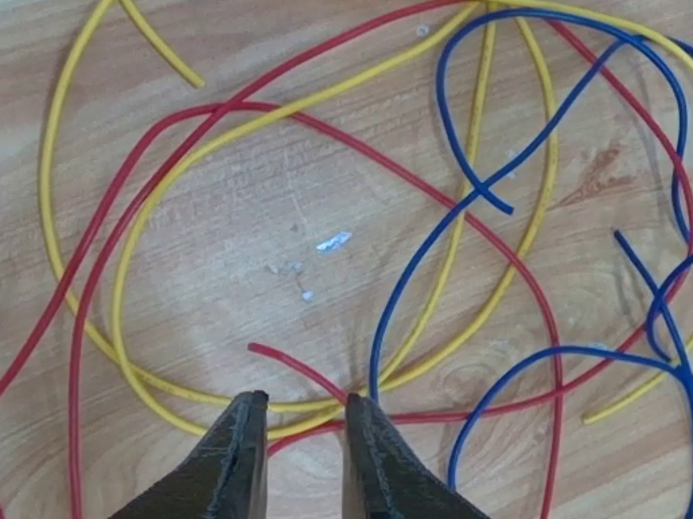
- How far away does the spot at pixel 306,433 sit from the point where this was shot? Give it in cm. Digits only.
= 19.9
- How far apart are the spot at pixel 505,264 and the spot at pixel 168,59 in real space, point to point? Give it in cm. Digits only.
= 9.5
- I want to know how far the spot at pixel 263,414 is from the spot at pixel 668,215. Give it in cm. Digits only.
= 14.7
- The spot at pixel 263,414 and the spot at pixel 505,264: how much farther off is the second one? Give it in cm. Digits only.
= 8.5
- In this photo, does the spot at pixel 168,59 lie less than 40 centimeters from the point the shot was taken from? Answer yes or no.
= Yes
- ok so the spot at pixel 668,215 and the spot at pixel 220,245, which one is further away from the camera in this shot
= spot at pixel 668,215
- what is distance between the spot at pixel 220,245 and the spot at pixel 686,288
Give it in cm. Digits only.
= 13.0
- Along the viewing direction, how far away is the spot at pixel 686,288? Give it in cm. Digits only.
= 24.1
